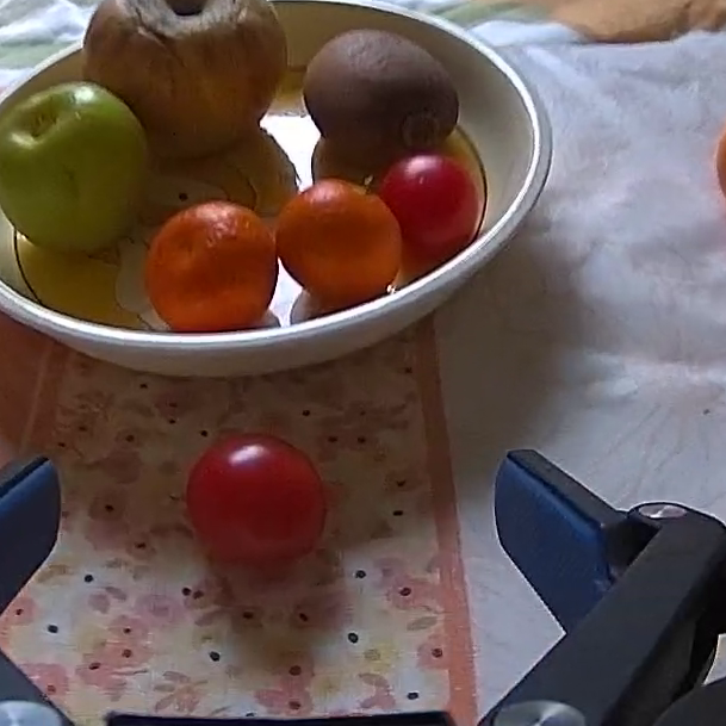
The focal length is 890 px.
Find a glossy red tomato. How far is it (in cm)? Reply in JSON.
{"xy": [256, 498], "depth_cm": 19.6}
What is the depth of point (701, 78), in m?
0.34
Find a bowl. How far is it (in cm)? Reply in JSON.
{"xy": [517, 143], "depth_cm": 27.8}
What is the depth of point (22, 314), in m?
0.23
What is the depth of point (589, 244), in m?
0.27
